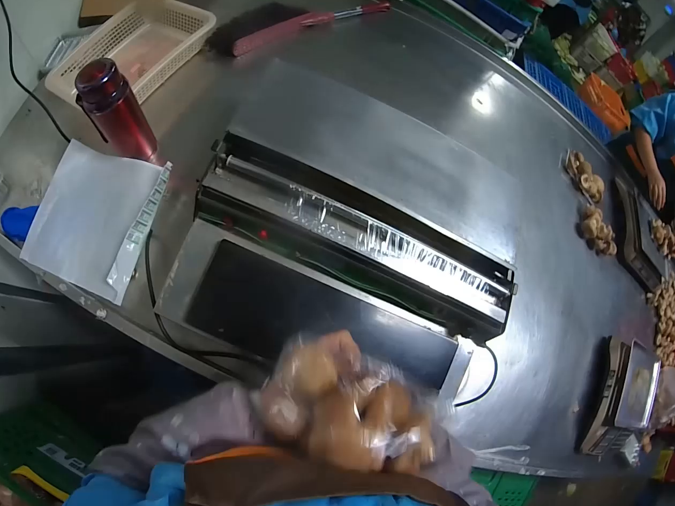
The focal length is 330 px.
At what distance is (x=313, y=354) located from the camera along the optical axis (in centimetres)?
25.8

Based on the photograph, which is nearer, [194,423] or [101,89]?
[194,423]

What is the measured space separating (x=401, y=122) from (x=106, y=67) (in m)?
0.462

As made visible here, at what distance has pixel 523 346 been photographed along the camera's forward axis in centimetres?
63.9

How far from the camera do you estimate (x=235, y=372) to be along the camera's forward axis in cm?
51.1

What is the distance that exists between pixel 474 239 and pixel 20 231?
0.799 meters

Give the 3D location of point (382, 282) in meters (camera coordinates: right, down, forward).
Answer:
(0.062, 0.041, 0.453)

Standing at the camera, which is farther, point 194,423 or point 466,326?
point 466,326

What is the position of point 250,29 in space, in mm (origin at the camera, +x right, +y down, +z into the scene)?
(-182, -525, 620)

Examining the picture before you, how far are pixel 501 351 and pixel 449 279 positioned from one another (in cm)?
31.3

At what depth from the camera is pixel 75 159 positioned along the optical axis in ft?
1.438

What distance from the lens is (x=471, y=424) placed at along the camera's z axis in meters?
0.574

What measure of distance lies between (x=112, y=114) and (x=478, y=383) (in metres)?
0.789

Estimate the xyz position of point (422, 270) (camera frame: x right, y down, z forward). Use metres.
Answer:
(0.117, 0.023, 0.441)

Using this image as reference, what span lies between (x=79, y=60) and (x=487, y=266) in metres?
0.922

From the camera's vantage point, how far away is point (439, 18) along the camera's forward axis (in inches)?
32.80

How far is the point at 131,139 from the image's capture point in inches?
18.25

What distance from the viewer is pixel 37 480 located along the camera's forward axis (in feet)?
0.760

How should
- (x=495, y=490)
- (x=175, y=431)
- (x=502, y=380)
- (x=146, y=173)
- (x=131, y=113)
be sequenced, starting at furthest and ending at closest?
(x=495, y=490), (x=502, y=380), (x=146, y=173), (x=131, y=113), (x=175, y=431)

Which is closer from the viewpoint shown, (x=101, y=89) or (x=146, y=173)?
(x=101, y=89)

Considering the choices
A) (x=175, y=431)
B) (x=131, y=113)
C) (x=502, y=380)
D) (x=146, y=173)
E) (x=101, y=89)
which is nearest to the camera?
(x=175, y=431)

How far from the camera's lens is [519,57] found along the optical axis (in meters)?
1.960

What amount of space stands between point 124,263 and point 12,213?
32.4cm
